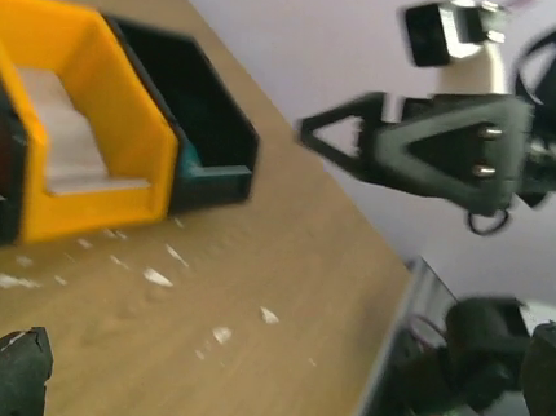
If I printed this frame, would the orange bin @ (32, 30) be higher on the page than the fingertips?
yes
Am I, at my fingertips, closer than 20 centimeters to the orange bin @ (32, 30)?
no
